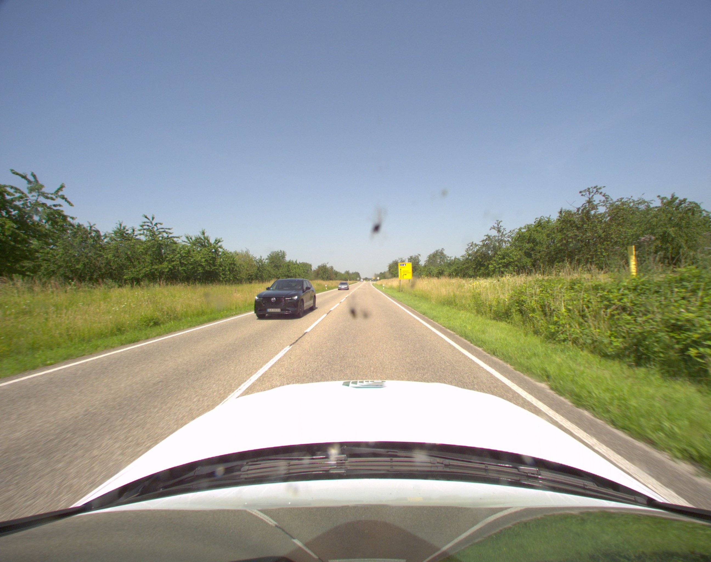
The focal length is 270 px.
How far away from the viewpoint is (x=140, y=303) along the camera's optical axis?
12015 millimetres

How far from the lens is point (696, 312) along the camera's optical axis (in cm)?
433

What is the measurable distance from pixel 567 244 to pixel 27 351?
30227mm

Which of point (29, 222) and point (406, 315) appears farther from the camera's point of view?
point (29, 222)

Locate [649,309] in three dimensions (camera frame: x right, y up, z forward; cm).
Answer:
(542, -56, 499)

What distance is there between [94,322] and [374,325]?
337 inches

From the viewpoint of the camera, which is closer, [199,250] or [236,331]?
[236,331]

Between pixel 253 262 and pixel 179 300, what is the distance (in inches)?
1906

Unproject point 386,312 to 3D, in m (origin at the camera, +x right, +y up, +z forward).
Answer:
(1.25, -1.57, 12.61)

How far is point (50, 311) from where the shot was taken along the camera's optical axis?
27.9ft

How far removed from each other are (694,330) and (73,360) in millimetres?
11187

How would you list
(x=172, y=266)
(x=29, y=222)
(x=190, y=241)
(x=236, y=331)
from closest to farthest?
(x=236, y=331) < (x=29, y=222) < (x=172, y=266) < (x=190, y=241)

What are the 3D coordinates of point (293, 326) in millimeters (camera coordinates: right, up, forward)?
(-2308, -1603, 9122)

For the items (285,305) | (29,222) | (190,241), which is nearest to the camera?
(285,305)

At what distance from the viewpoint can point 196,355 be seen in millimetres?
5710

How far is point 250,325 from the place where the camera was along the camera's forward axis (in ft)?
31.2

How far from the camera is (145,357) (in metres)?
5.51

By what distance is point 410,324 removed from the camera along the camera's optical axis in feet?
30.4

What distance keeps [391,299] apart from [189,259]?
65.6 ft

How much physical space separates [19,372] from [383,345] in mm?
6792

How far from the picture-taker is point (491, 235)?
34.6 m

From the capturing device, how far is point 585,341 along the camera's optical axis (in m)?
5.52

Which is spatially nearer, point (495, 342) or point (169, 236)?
point (495, 342)
